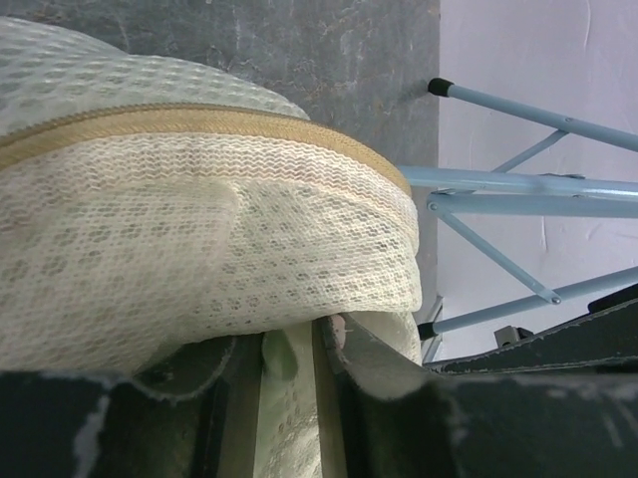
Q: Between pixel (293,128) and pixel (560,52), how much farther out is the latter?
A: 45.5 cm
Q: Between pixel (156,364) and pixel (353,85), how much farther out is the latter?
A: 21.9 cm
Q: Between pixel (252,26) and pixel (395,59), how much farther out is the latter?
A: 19.9 cm
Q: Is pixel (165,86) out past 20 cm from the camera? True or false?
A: False
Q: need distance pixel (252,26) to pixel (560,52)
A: 50.1 cm
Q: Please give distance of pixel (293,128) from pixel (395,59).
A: 33.7 cm
